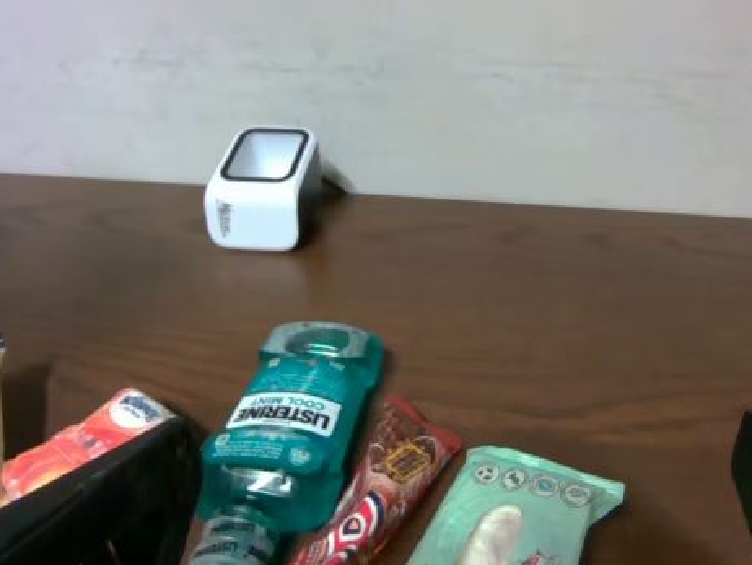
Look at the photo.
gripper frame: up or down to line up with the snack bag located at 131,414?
Move down.
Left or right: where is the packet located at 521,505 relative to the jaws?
Should be right.
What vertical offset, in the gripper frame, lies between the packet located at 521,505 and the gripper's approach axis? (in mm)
Looks like 121mm down.
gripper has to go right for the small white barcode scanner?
nope
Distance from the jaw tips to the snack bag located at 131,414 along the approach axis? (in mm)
Something like 150mm.
